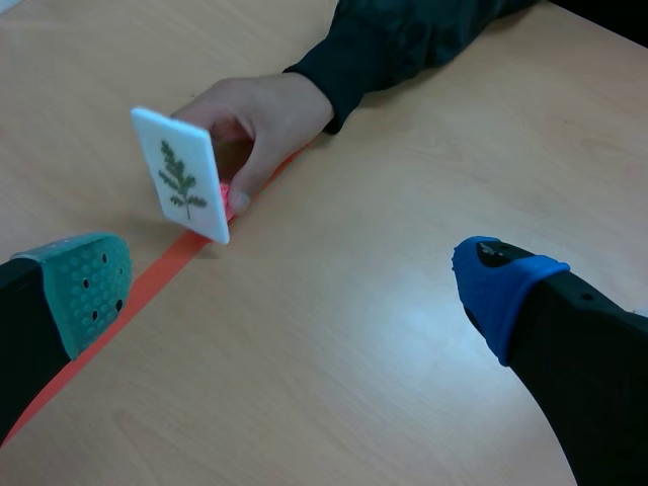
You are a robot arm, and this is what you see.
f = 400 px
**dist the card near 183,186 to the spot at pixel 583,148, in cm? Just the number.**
38

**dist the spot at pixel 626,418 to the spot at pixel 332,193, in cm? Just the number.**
30

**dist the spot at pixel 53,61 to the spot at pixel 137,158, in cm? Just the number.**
15

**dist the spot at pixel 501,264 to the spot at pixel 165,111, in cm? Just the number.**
36

